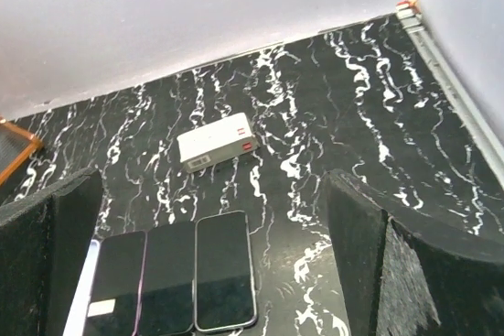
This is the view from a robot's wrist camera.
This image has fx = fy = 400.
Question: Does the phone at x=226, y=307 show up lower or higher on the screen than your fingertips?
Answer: The phone at x=226, y=307 is lower in the image.

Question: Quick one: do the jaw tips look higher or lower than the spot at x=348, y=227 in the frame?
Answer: The jaw tips are higher in the frame.

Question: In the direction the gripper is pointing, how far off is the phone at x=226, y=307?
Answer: About 5.4 centimeters along the axis.

